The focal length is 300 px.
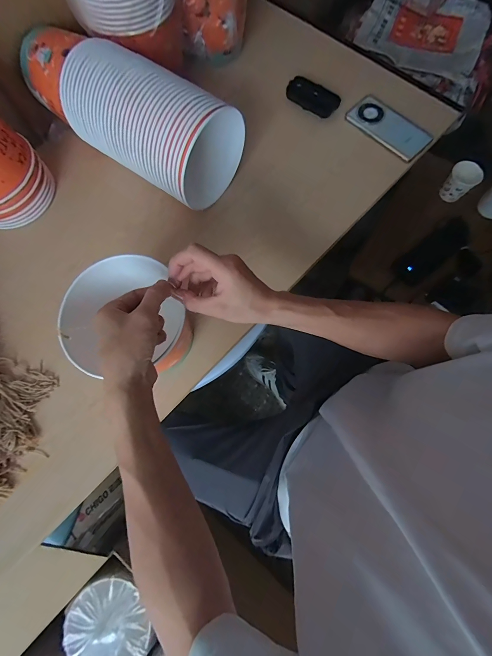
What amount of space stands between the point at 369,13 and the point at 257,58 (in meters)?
0.553

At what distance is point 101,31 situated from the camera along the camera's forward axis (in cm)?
52.4

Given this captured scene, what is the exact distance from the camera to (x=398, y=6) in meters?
0.901

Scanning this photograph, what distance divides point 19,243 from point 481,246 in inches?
40.18

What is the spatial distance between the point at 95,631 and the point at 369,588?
65.0 centimetres

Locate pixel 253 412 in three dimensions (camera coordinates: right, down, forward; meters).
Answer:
(0.027, 0.307, 1.102)

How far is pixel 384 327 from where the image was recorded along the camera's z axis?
0.381 meters

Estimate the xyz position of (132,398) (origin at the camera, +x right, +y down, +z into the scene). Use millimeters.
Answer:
(-108, 67, 290)

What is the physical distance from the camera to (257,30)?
68.3 centimetres

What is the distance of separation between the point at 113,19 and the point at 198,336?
54.5 cm

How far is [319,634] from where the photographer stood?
0.699ft

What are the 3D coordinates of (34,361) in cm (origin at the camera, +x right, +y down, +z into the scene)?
(-35.8, 5.7, 51.6)

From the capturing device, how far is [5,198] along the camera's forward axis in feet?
1.728

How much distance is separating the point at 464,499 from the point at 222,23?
837 millimetres

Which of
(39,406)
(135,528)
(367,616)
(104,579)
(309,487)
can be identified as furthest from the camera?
(104,579)

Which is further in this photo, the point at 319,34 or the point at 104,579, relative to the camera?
the point at 319,34

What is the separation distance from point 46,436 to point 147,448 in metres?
0.302

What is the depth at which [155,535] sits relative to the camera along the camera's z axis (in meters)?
0.263

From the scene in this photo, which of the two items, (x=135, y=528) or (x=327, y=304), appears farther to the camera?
(x=327, y=304)

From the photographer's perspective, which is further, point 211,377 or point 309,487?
point 211,377

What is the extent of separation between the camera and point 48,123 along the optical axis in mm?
638

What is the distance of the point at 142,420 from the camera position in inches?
11.63

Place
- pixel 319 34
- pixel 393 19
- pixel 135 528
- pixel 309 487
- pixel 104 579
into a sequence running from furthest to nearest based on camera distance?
pixel 393 19 > pixel 319 34 > pixel 104 579 > pixel 309 487 > pixel 135 528
